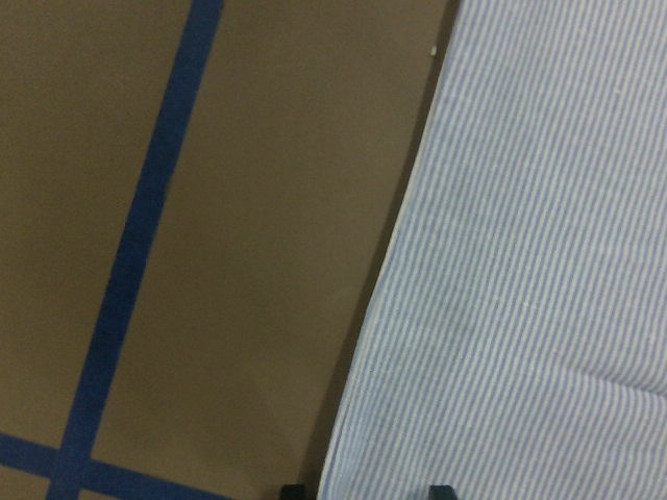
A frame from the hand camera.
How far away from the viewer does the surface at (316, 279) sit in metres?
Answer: About 0.158 m
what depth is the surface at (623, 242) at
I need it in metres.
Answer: About 0.162 m
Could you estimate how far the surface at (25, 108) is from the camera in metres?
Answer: About 0.157 m
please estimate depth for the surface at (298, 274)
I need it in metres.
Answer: About 0.158 m
